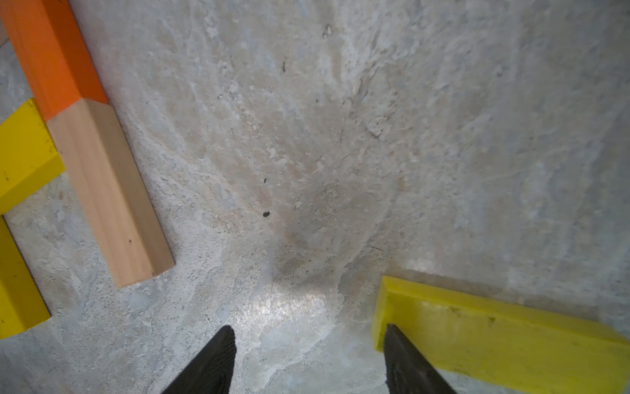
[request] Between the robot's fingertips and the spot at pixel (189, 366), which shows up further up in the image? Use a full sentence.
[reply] The robot's fingertips are further up in the image.
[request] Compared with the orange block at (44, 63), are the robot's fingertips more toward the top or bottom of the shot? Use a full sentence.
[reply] The robot's fingertips are nearer the bottom of the shot than the orange block at (44, 63).
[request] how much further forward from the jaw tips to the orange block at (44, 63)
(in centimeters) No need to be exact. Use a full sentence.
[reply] Measured along the approach axis, the fingertips are short of the orange block at (44, 63) by 6 centimeters.
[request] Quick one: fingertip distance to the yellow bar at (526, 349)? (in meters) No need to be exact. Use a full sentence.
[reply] Measured from the fingertips, the yellow bar at (526, 349) is 0.09 meters away.
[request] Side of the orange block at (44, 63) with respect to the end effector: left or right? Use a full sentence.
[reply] In the photo, the orange block at (44, 63) is found to the left of the gripper.
